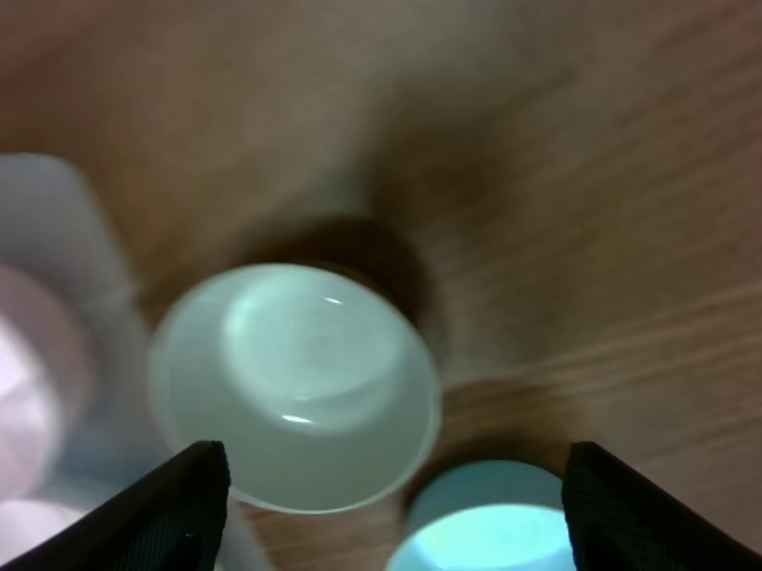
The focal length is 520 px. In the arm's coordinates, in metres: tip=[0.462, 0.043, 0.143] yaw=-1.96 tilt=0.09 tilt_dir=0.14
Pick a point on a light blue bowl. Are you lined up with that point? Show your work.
Light blue bowl: at (484, 538)
Spot straight below the gripper: (404, 245)
Offset right in the picture ≈ 0.048 m
Offset up in the picture ≈ -0.169 m
Picture right, in the arm's axes = (cos(yaw), sin(yaw)) = (cos(-1.96), sin(-1.96)) = (-0.379, -0.925)
Picture up, in the arm's axes = (-sin(yaw), cos(yaw)) = (0.925, -0.379)
Move = offset right × picture right + offset up × picture up = 0.048 × (-0.379, -0.925) + (-0.169) × (0.925, -0.379) = (-0.175, 0.020) m
New position = tip + move = (0.462, 0.043) + (-0.175, 0.020) = (0.287, 0.063) m
Length of the move = √((-0.175)² + 0.020²) = 0.176 m
Lined up (within 0.02 m)? 0.176 ≥ 0.02, so no
